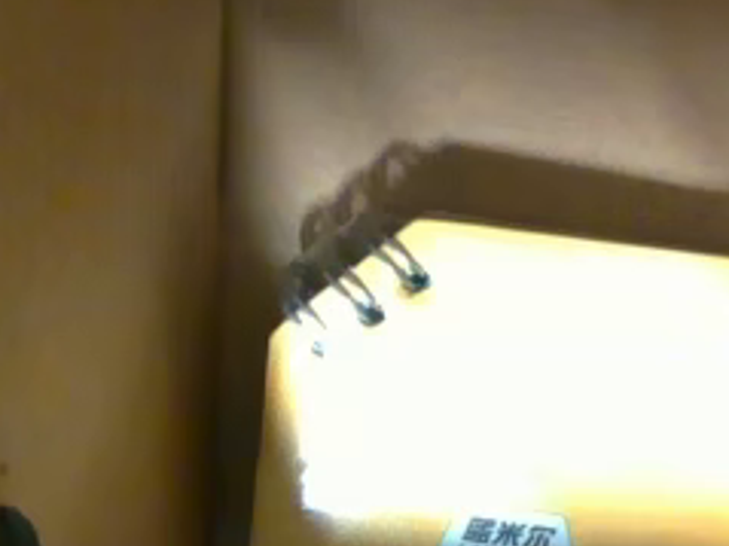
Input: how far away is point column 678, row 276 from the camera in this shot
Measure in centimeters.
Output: Approximately 14.3 cm
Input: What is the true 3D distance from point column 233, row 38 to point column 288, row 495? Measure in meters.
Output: Approximately 0.074 m
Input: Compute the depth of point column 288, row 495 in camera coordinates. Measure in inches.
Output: Approximately 6.2 in
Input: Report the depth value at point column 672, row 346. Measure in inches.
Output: Approximately 5.7 in
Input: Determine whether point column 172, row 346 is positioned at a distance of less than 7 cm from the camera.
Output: No
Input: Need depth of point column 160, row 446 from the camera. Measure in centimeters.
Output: Approximately 15.4 cm
